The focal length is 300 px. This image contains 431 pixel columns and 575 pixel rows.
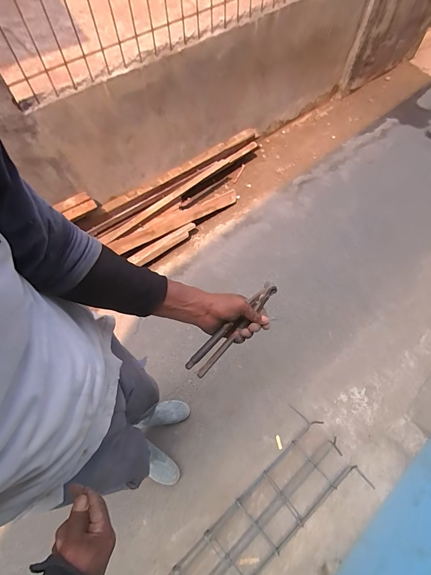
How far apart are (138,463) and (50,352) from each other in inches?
21.40

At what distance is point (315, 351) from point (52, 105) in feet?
5.01

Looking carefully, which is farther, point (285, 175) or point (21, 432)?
point (285, 175)

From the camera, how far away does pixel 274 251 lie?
175.2 cm

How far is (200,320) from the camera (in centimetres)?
51.2

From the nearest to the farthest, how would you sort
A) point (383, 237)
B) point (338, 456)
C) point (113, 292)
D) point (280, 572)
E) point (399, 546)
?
point (113, 292), point (399, 546), point (280, 572), point (338, 456), point (383, 237)

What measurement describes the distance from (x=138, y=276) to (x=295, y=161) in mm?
2007

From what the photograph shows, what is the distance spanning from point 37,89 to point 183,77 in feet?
2.16

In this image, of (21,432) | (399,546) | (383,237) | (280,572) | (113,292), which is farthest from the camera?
(383,237)

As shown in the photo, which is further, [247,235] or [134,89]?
[247,235]

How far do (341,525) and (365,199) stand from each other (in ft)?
5.83

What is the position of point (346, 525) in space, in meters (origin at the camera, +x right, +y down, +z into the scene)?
(0.506, 0.921, 1.012)

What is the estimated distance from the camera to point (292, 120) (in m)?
2.33

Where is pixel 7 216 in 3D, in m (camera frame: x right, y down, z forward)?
(-0.179, -0.057, 0.282)

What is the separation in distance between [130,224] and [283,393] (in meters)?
1.18

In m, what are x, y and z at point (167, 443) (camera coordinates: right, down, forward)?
(-0.210, 0.683, 1.228)

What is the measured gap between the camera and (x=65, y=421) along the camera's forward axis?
35.7cm

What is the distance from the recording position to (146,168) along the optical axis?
174.5 cm

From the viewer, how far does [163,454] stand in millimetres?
1194

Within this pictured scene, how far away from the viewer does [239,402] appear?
4.317 feet

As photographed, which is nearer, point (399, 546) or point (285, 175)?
point (399, 546)

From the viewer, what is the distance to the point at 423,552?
0.81m

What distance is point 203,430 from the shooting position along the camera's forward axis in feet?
4.12
